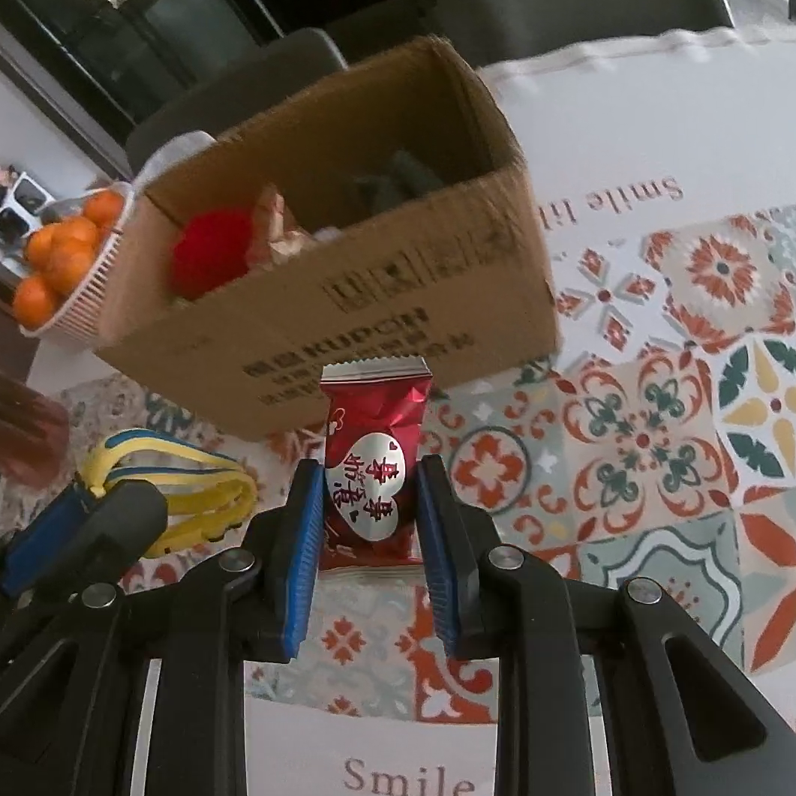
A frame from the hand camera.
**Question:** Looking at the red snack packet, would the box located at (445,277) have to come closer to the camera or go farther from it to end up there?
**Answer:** closer

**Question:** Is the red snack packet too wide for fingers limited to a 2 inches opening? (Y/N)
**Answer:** N

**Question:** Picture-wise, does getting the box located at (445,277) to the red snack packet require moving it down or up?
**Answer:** down

